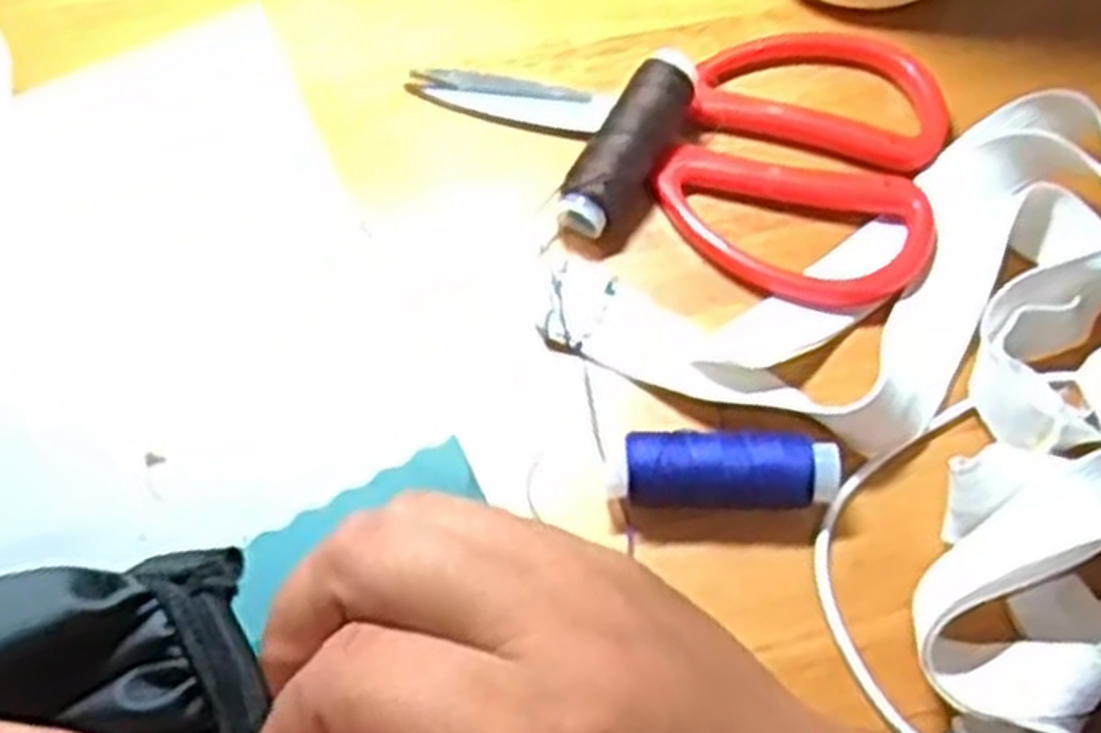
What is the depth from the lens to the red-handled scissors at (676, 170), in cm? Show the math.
Opposite edges: (413, 88), (940, 88)
True size across the view ≈ 16.3 cm
Size in pixels = 940 − 413 = 527 px
Focal length ≈ 1240 px
Distance from the camera = focal length × true size / size in pixels = 1240 × 16.3 / 527 = 38.4 cm
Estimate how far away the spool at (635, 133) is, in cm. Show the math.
Opposite edges: (684, 55), (571, 233)
True size across the view ≈ 6.2 cm
Size in pixels = √((684 − 571)² + (233 − 55)²) = 211 px
Distance from the camera = focal length × true size / size in pixels = 1240 × 6.2 / 211 = 36.4 cm
